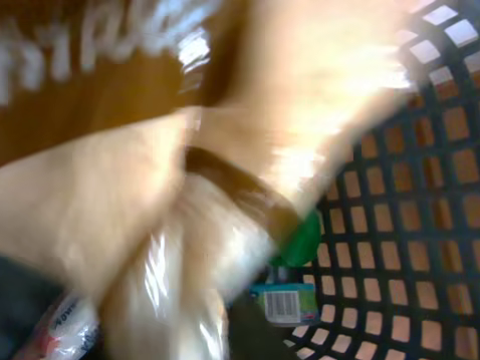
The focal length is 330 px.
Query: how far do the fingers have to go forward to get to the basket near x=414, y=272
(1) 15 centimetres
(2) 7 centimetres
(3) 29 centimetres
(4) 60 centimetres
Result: 1
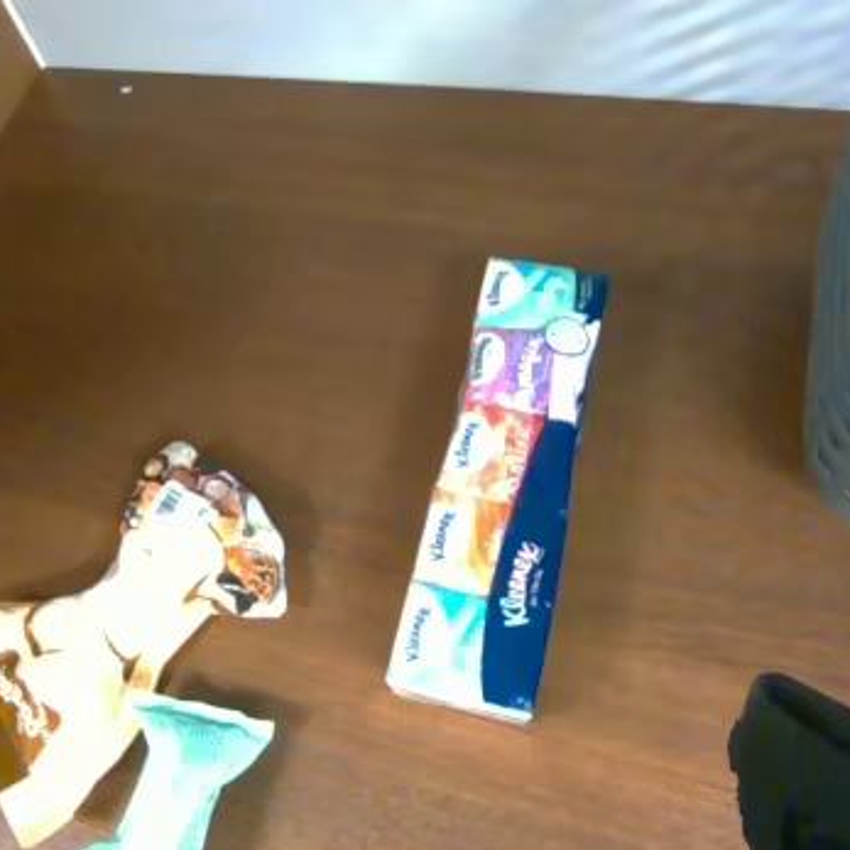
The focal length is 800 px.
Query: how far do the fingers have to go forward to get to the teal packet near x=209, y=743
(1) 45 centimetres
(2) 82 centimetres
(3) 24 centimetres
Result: 3
